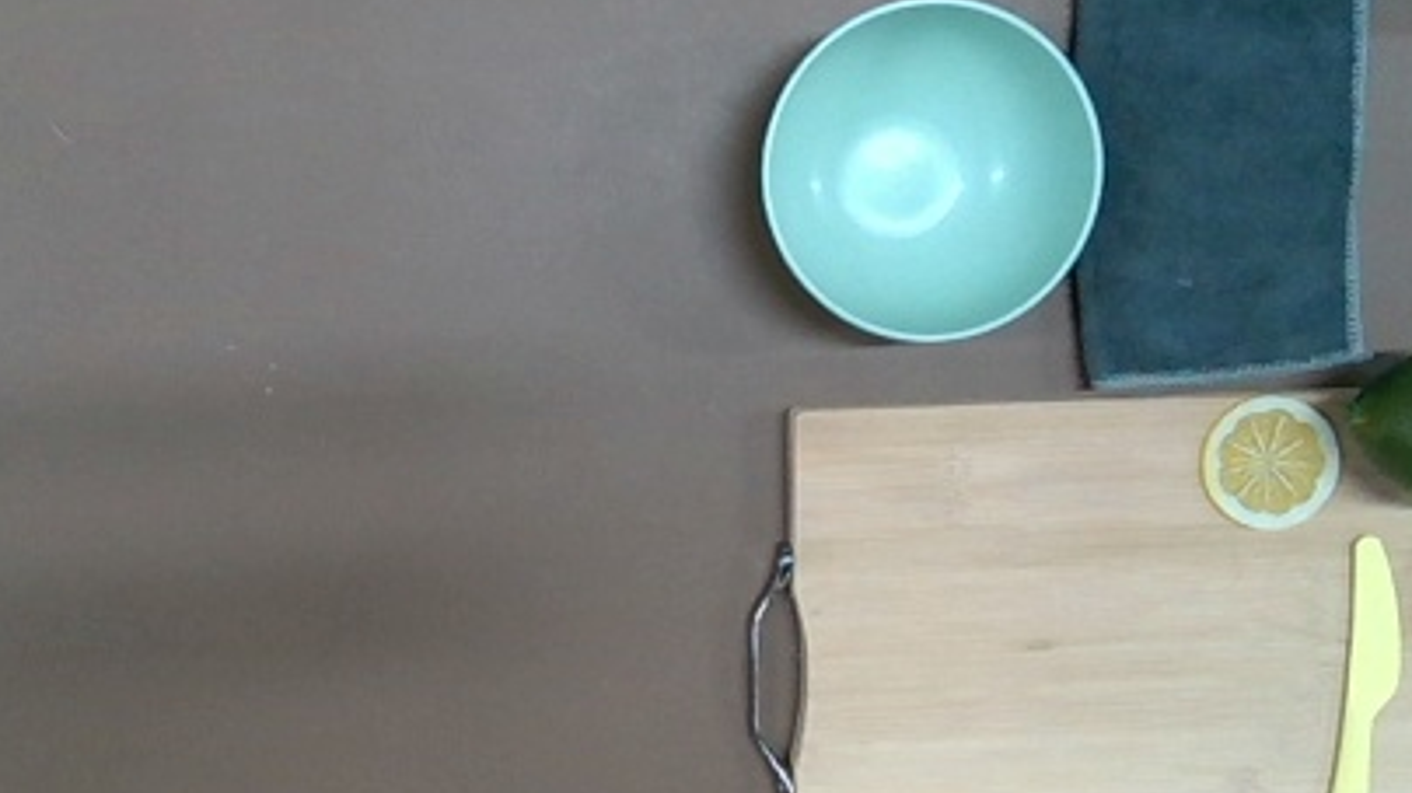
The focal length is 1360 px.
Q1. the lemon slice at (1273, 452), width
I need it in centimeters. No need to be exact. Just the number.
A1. 6

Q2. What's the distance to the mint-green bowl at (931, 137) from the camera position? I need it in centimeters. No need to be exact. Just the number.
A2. 56

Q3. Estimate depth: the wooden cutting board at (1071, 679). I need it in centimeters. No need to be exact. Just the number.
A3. 59

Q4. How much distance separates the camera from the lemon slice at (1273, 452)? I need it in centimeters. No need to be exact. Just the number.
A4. 57

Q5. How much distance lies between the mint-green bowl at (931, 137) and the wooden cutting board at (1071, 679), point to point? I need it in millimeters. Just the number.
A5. 244

